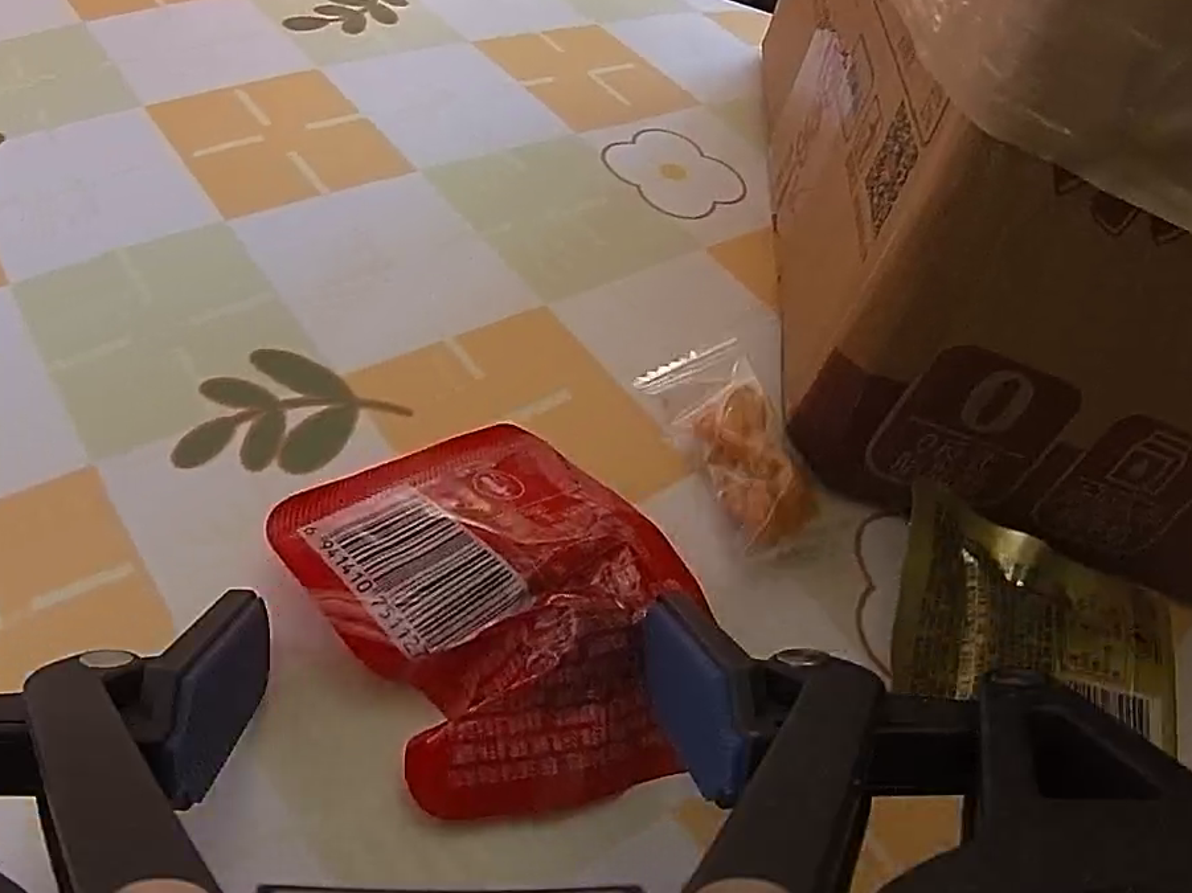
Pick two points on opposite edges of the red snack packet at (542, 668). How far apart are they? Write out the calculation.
Actual size ≈ 6.9 cm
Edge pixels: (420, 450), (612, 793)
Size in pixels = √((612 − 420)² + (793 − 450)²) = 393 px
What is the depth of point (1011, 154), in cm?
13.9
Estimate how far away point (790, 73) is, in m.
0.280
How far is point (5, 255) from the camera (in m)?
0.214
